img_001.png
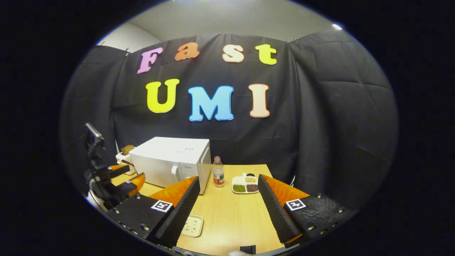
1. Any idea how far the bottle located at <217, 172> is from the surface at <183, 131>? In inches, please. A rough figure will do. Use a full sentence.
The 3D distance between the bottle located at <217, 172> and the surface at <183, 131> comes to 20 in.
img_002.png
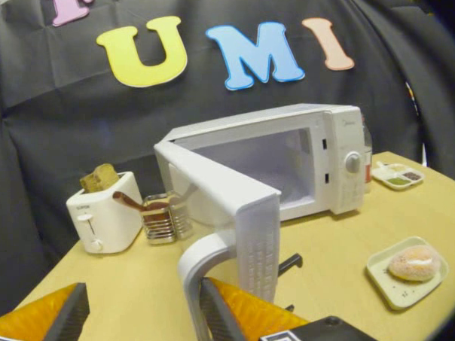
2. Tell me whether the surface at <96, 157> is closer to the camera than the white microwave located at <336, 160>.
no
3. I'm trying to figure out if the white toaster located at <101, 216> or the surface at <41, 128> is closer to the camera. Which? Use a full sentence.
Depth-wise, of the white toaster located at <101, 216> and the surface at <41, 128>, the nearer is the white toaster located at <101, 216>.
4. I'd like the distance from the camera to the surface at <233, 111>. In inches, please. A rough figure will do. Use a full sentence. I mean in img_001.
The depth of the surface at <233, 111> is 34 in.
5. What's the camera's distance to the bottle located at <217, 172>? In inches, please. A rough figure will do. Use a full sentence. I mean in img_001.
The distance between the camera and the bottle located at <217, 172> comes out to 21 in.
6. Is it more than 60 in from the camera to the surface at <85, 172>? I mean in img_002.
no
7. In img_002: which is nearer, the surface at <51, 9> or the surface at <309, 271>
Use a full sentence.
Between the surface at <51, 9> and the surface at <309, 271>, the lens is nearest to the surface at <309, 271>.
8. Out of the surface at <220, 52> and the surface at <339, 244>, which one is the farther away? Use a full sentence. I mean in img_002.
Of the surface at <220, 52> and the surface at <339, 244>, the camera is farther from the surface at <220, 52>.
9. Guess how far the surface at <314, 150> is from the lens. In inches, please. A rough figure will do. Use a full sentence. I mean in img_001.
The surface at <314, 150> appears at a camera distance of 24 in.
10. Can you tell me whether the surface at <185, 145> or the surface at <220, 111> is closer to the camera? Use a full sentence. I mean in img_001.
Of the surface at <185, 145> and the surface at <220, 111>, the lower depth value goes to the surface at <185, 145>.
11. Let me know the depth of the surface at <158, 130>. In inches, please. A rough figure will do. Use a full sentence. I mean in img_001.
The surface at <158, 130> appears at a camera distance of 34 in.
